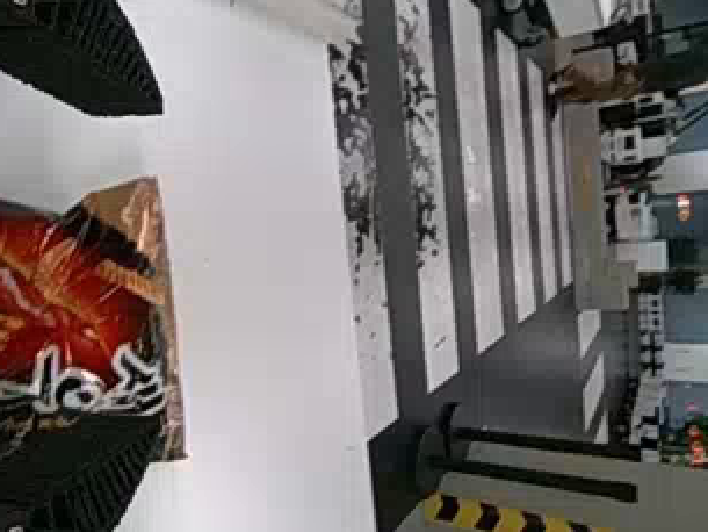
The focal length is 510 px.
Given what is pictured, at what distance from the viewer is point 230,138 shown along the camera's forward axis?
16.76 inches

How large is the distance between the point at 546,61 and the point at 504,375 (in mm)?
3483

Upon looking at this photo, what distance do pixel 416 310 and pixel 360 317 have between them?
50.5 cm

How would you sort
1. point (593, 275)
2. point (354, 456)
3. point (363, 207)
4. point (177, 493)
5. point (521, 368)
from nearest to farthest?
1. point (177, 493)
2. point (354, 456)
3. point (363, 207)
4. point (521, 368)
5. point (593, 275)

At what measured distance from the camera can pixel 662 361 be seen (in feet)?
41.60

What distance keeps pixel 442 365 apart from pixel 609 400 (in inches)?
282.27

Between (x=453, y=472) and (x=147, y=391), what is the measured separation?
2.49 meters

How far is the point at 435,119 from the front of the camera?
2.68m

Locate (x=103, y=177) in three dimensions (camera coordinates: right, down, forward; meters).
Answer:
(-0.165, -0.058, 0.329)

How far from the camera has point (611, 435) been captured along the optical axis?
8296 mm

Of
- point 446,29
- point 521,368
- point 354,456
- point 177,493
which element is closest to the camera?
point 177,493

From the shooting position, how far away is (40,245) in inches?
10.36

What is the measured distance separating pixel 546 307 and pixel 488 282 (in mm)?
1670

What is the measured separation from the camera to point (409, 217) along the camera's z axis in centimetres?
238.2

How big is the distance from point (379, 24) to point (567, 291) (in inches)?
167.36

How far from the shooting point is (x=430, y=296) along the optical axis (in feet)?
8.35

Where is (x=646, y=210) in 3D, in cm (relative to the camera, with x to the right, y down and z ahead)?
(482.1, -92.0, 828.0)

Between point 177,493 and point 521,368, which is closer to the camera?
point 177,493

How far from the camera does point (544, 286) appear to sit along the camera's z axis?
464.9 centimetres

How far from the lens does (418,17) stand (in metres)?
2.57

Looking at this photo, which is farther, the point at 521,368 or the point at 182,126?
the point at 521,368

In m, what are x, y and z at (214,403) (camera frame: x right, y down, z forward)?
(-0.110, 0.108, 0.396)

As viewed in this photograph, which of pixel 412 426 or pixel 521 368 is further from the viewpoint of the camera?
pixel 521 368
